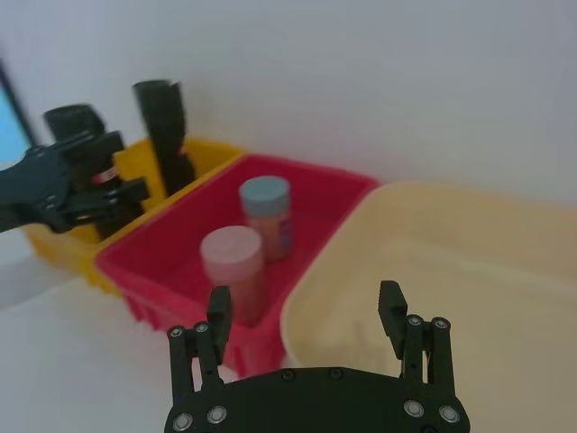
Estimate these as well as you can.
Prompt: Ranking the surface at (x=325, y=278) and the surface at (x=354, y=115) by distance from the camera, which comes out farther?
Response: the surface at (x=354, y=115)

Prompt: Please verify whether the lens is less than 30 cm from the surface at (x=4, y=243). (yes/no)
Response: no

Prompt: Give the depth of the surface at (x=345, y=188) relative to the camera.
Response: ~40.1 cm

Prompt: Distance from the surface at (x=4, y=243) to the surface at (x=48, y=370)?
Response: ~21.3 cm

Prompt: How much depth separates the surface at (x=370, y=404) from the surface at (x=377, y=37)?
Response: ~23.7 cm

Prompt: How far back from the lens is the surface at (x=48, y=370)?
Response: ~29.9 cm

